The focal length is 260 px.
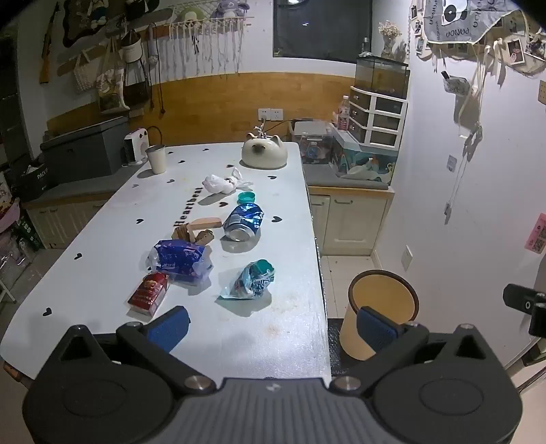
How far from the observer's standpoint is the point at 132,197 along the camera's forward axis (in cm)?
78.7

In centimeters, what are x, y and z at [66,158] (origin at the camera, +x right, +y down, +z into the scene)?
(-159.4, -69.9, 138.1)

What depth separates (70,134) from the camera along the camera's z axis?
49.90 inches

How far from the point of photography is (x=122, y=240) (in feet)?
1.983

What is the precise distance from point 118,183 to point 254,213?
1283 mm

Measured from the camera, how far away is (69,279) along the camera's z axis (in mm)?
487

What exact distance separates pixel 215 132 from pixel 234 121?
0.168m

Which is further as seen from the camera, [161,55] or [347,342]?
[161,55]

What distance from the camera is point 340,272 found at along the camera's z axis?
1.572 metres

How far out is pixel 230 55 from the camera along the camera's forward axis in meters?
1.350

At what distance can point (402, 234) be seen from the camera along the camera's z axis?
4.021 ft

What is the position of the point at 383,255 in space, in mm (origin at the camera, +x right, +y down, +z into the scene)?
(691, 42, 1480)

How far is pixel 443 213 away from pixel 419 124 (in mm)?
464

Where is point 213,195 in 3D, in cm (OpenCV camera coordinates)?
(-18.6, -17.0, 77.9)

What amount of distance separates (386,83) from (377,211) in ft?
2.478

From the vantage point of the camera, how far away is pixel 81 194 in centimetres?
135.1

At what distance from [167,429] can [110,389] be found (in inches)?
0.84

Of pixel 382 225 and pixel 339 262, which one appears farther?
pixel 339 262

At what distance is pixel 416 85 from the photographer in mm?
904

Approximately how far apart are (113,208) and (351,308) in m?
0.870

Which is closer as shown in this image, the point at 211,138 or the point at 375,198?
the point at 375,198

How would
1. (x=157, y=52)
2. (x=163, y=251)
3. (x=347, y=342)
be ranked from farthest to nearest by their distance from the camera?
1. (x=157, y=52)
2. (x=347, y=342)
3. (x=163, y=251)

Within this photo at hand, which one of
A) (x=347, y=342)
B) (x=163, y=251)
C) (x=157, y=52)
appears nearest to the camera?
(x=163, y=251)
